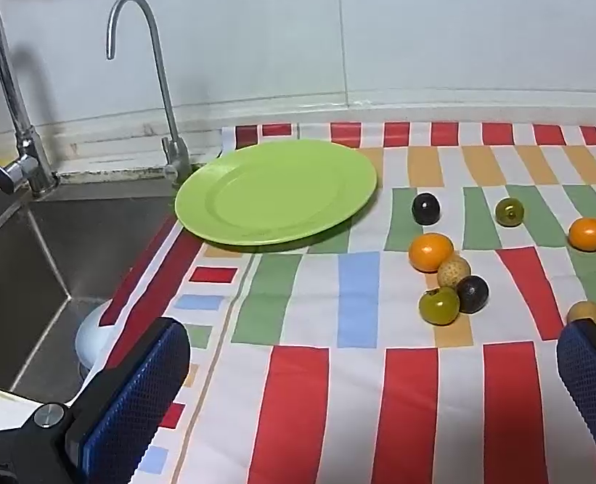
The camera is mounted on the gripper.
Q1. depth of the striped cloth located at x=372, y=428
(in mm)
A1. Estimated at 251 mm.

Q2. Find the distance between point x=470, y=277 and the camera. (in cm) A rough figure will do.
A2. About 31 cm from the camera.

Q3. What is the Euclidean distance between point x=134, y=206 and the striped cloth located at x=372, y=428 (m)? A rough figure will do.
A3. Just about 0.45 m.

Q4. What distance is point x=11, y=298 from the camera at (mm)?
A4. About 589 mm from the camera.

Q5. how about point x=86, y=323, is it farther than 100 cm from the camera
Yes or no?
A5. no

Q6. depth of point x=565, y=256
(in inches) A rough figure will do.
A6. The camera is 13 in from point x=565, y=256.

